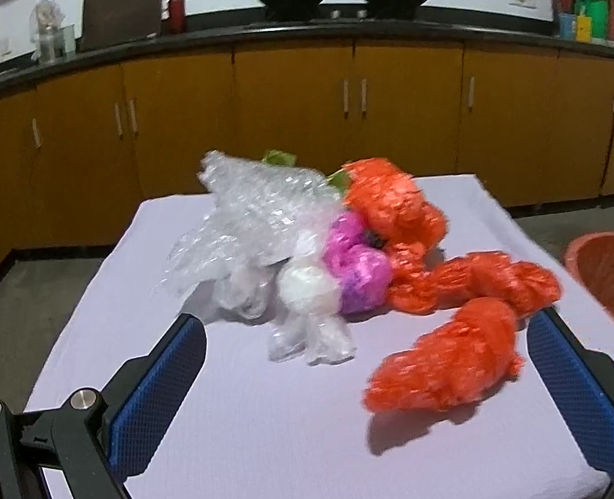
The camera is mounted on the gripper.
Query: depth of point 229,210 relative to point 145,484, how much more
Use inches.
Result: 5.0
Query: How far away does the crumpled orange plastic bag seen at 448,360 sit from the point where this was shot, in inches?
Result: 9.4
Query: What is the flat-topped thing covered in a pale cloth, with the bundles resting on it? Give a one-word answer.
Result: Table
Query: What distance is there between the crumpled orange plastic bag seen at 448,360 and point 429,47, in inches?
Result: 45.1
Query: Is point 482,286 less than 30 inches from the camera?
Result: yep
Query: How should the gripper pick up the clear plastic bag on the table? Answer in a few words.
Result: Gently pinch the gathered plastic
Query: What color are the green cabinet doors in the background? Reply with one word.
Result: Brown
